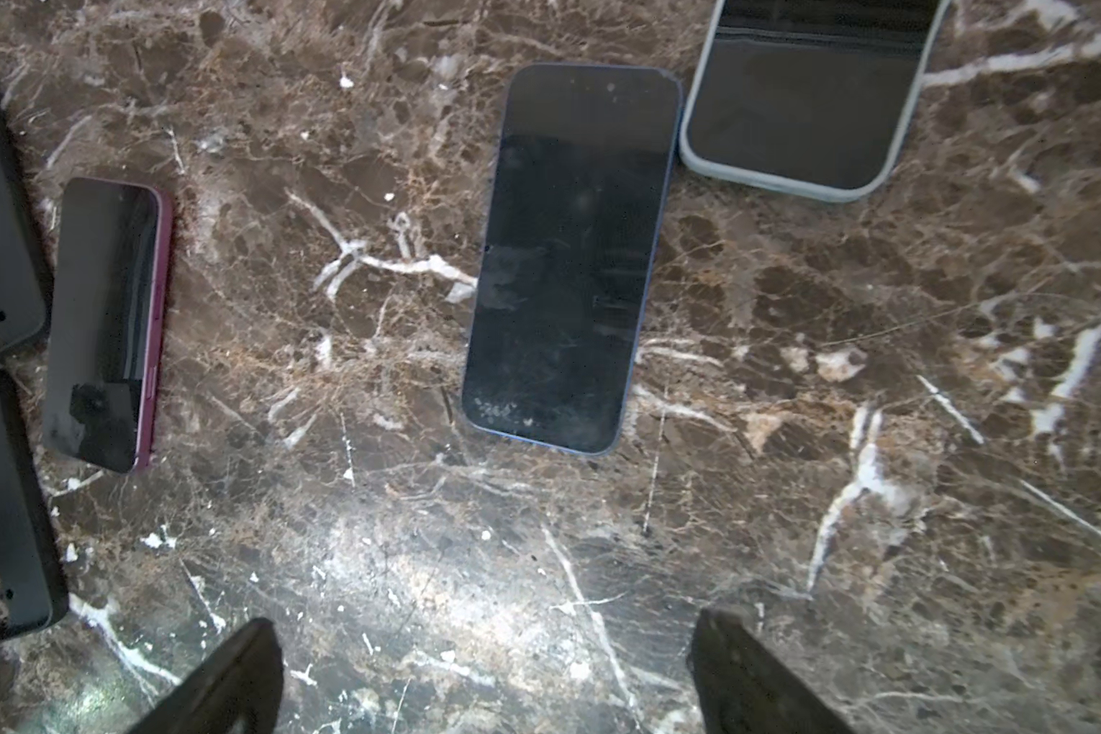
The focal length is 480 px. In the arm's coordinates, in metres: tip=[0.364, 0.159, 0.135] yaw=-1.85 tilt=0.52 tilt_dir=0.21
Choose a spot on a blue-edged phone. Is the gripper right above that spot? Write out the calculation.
Blue-edged phone: at (569, 260)
Where the gripper would land: (557, 485)
Gap right in the picture ≈ 0.006 m
Gap up in the picture ≈ 0.090 m
Picture right, in the arm's axes = (cos(yaw), sin(yaw)) = (cos(-1.85), sin(-1.85)) = (-0.276, -0.961)
Picture up, in the arm's axes = (-sin(yaw), cos(yaw)) = (0.961, -0.276)
Move = gap right × picture right + gap up × picture up = 0.006 × (-0.276, -0.961) + 0.090 × (0.961, -0.276) = (0.085, -0.031) m
Target = tip + move = (0.364, 0.159) + (0.085, -0.031) = (0.449, 0.128) m
Length of the move = √(0.085² + (-0.031)²) = 0.090 m
Lined up (within 0.02 m)? 0.090 ≥ 0.02, so no
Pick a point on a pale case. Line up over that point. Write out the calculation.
Pale case: at (808, 65)
Where the gripper would land: (557, 485)
Gap right in the picture ≈ 0.093 m
Gap up in the picture ≈ 0.154 m
Picture right, in the arm's axes = (cos(yaw), sin(yaw)) = (cos(-1.85), sin(-1.85)) = (-0.276, -0.961)
Picture up, in the arm's axes = (-sin(yaw), cos(yaw)) = (0.961, -0.276)
Move = gap right × picture right + gap up × picture up = 0.093 × (-0.276, -0.961) + 0.154 × (0.961, -0.276) = (0.122, -0.132) m
Target = tip + move = (0.364, 0.159) + (0.122, -0.132) = (0.486, 0.027) m
Length of the move = √(0.122² + (-0.132)²) = 0.180 m
Already lined up (within 0.02 m)? 0.180 ≥ 0.02, so no
